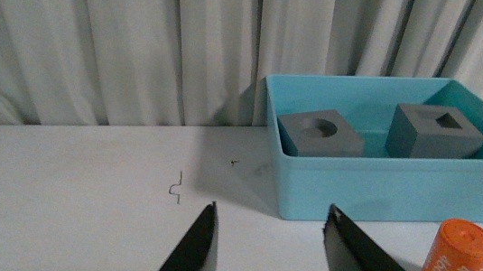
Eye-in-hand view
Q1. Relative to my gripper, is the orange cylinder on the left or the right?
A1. The answer is right.

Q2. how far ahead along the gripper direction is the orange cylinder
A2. Something like 5.5 in.

